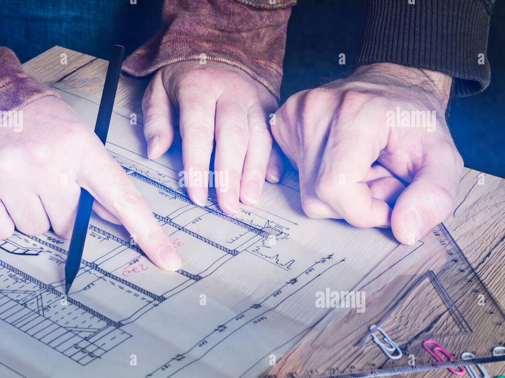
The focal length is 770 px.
Please determine whether the black pencil is closer to the camera than the pink paper clip at x=440, y=358.
No.
How much further from the lens than the spot at pixel x=233, y=296 is the spot at pixel x=197, y=19?
0.168 m.
The spot at pixel x=423, y=5 and the spot at pixel x=192, y=296: which is further from the camera?
The spot at pixel x=423, y=5.
